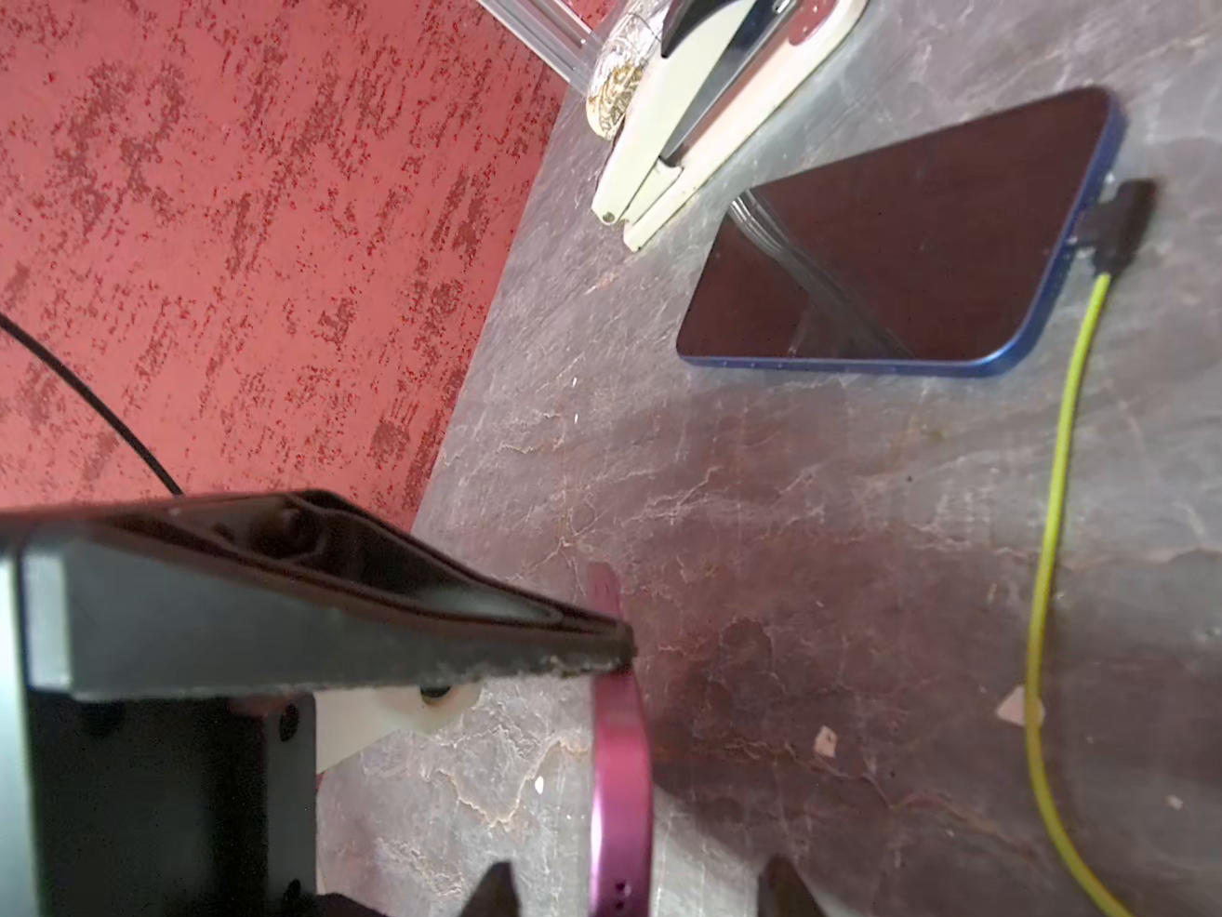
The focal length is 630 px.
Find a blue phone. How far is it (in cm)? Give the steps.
Position in the image: (908, 231)
Opposite edges: (675, 341), (1155, 193)
Size in pixels = sqrt((1155 - 675)^2 + (341 - 193)^2) = 502 px
Real size: about 16.0 cm
Distance from the camera = focal length * real size / size in pixels = 630 * 16.0 / 502 = 20.1 cm
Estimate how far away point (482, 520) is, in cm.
42.7
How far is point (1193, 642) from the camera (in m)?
0.113
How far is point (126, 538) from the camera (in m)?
0.080
